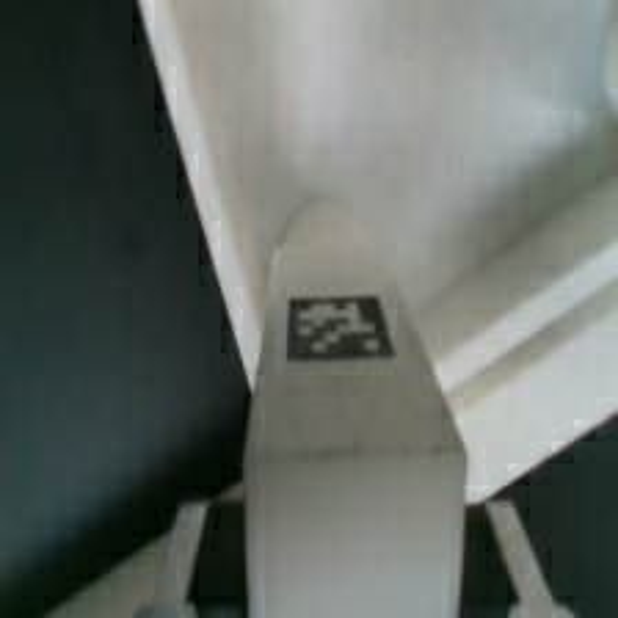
Estimate how far pixel x=456, y=100 lies from pixel x=398, y=86 in the physical scene. (in cm) No need to be exact. Say it as you would aloud.

two centimetres

Depth to pixel x=26, y=459, please. (in cm) No need to be exact. Say it as you would aloud.

sixteen centimetres

Find the distance between pixel x=180, y=257 and the camera. (in cm) No need to be exact. Say it as you would aloud.

fifteen centimetres

